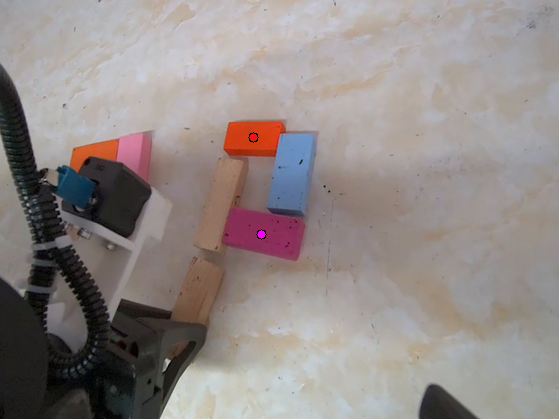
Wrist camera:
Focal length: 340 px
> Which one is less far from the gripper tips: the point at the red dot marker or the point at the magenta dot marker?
The point at the magenta dot marker is nearer.
